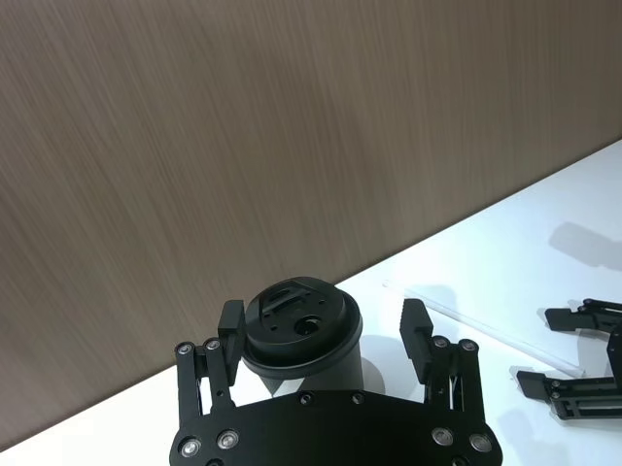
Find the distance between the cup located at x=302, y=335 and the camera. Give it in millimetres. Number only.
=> 247
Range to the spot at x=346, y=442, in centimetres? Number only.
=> 11.0
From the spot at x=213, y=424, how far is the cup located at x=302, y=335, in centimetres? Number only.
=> 13.3
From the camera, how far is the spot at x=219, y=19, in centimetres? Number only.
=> 34.3
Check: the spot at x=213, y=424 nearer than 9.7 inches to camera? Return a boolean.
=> True
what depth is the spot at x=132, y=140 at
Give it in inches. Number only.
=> 13.5
